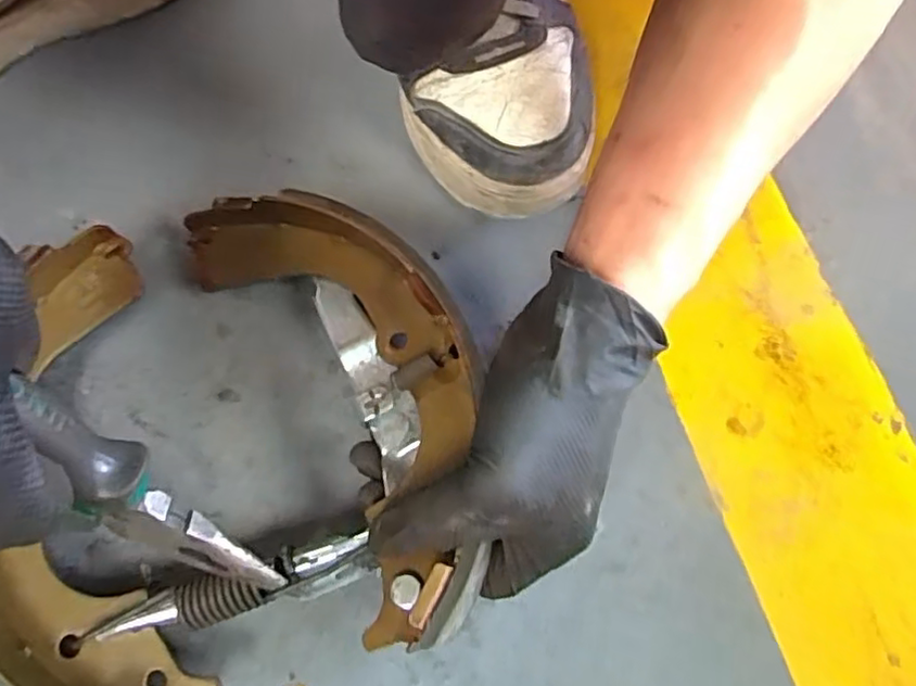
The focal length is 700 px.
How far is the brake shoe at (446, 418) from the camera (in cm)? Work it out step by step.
Edges: (236, 197), (440, 643)
Physical span parallel to the image plane ≈ 22.5 cm
Span in pixels = √((440 - 236)² + (643 - 197)²) = 490 px
Depth = focal length × physical span / span in pixels = 700 × 22.5 / 490 = 32.1 cm
